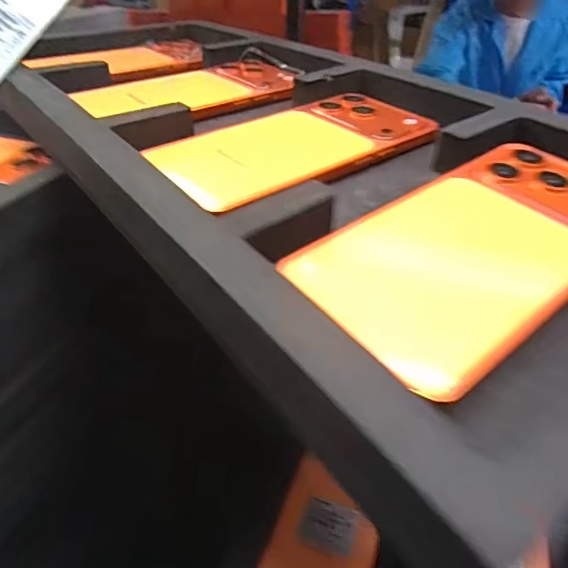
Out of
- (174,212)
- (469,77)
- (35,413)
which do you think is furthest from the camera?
(469,77)

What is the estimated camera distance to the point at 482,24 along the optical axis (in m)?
1.397

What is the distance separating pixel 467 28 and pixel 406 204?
4.670 ft

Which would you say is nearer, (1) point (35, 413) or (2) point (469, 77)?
(1) point (35, 413)

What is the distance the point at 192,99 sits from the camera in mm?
330

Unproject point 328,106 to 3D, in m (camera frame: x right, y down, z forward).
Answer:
(0.027, -0.112, 0.311)

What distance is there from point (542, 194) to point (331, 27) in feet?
4.378

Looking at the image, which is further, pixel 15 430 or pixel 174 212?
pixel 15 430

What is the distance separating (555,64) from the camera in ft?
5.110

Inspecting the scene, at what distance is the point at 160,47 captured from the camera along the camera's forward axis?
44.8 cm

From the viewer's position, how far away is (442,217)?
0.220 metres

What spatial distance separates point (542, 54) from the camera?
1.498m

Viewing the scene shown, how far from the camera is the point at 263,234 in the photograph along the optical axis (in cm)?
18.3

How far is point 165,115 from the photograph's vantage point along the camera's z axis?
0.267 m

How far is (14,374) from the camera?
0.277 meters

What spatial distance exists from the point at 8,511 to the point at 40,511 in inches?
1.08

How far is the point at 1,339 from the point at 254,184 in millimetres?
158

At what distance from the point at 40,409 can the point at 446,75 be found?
1368mm

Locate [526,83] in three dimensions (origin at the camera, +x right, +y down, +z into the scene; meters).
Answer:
(0.730, -0.612, 1.523)

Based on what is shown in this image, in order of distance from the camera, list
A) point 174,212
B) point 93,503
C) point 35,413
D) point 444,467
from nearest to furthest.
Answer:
point 444,467, point 174,212, point 35,413, point 93,503

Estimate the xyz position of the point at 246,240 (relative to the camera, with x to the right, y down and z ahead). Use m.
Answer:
(-0.014, -0.016, 0.179)

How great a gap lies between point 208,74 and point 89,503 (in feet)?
1.061
